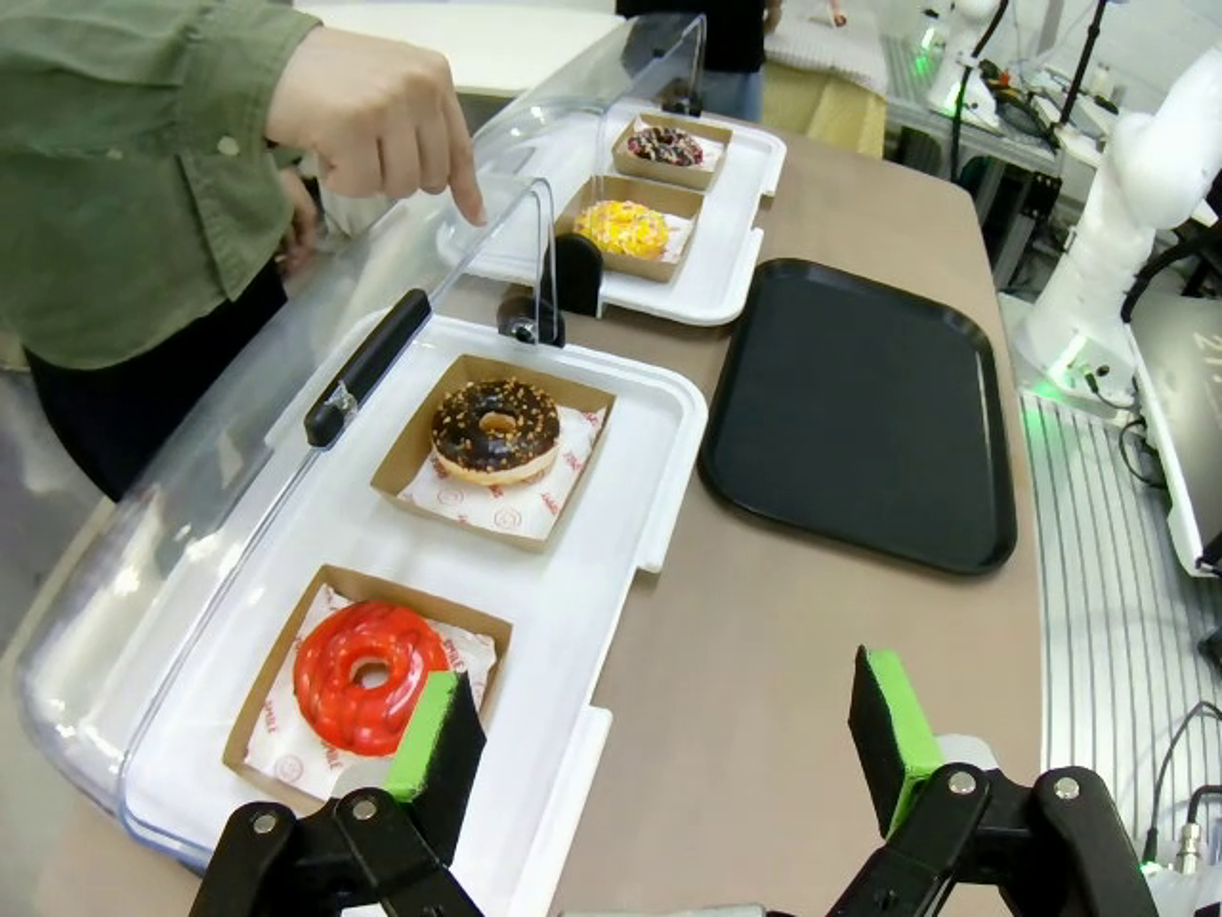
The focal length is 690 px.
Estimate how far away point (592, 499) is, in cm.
48.8
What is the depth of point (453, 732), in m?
0.12
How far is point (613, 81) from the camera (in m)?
0.57
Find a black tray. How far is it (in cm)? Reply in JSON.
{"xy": [860, 430], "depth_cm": 55.8}
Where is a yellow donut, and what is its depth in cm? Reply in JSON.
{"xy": [621, 228], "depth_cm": 65.5}
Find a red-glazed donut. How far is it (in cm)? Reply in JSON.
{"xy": [358, 717], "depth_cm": 34.0}
